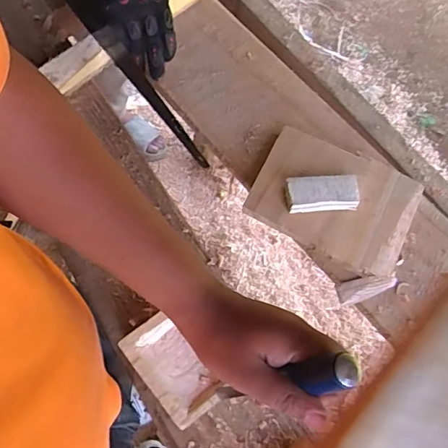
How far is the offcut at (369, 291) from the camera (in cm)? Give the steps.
Endpoints: (338, 297), (396, 278)
Actual size ≈ 7.6 cm
Size in the image = √((396 − 338)² + (297 − 278)²) = 61 px
Focal length ≈ 470 px
Distance from the camera = focal length × actual size ÷ size in the image = 470 × 7.6 ÷ 61 = 58.6 cm
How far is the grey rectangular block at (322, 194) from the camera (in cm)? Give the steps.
Endpoints: (285, 196), (359, 192)
Actual size ≈ 9.2 cm
Size in the image = √((359 − 285)² + (196 − 192)²) = 74 px
Distance from the camera = focal length × actual size ÷ size in the image = 470 × 9.2 ÷ 74 = 58.4 cm
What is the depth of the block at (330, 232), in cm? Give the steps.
Endpoints: (261, 167), (406, 238)
Actual size ≈ 20.6 cm
Size in the image = √((406 − 261)² + (238 − 167)²) = 161 px
Distance from the camera = focal length × actual size ÷ size in the image = 470 × 20.6 ÷ 161 = 60.1 cm
